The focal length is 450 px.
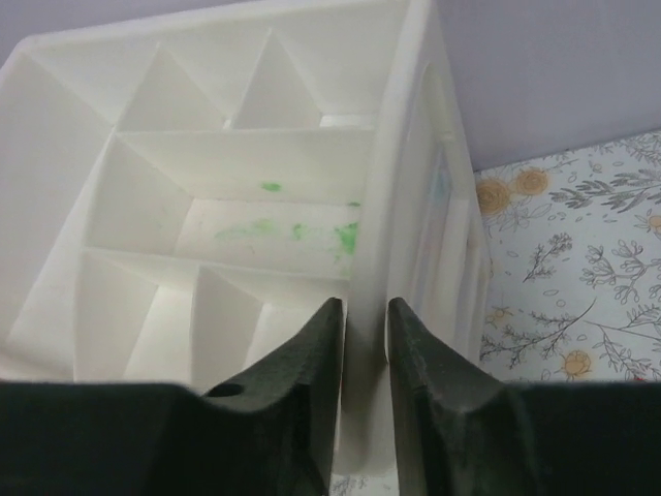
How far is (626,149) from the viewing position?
37.0 cm

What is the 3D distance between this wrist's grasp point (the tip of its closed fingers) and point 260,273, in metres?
0.04

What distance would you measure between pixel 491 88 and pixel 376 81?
0.18 metres

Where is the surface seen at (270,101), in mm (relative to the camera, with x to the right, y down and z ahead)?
(-26, -65, 201)

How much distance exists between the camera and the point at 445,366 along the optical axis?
0.282 ft

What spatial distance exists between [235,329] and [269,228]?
2.10 inches

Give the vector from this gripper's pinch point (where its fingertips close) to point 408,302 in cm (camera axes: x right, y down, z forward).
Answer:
(1.8, 0.0, 1.7)

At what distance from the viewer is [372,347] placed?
0.432 feet

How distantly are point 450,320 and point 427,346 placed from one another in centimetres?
12.5

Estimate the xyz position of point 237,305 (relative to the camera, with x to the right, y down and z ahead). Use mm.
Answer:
(-38, 24, 188)

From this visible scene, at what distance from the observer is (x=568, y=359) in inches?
12.65

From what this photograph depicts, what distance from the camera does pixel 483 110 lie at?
1.191ft

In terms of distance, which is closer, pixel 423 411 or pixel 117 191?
pixel 423 411

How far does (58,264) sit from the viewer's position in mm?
264

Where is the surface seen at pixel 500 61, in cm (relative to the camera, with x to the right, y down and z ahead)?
(12.5, -13.7, 32.0)

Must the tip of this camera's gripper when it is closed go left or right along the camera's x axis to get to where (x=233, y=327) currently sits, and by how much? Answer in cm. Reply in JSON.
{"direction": "left", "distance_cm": 5.1}

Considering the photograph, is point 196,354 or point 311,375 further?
point 196,354

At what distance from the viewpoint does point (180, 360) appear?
208mm

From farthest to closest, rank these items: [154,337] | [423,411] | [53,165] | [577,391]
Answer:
[53,165] > [154,337] > [423,411] > [577,391]

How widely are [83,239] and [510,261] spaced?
0.31 meters

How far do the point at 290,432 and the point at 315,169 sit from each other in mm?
135

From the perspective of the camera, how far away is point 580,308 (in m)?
0.33

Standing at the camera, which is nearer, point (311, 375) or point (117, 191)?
point (311, 375)

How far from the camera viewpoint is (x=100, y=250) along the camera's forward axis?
19.9 centimetres

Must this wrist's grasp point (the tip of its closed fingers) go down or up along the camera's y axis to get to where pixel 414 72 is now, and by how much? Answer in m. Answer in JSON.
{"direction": "up", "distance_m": 0.080}

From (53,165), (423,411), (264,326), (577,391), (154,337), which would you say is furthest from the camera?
(53,165)

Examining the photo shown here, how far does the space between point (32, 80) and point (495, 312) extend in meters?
0.34
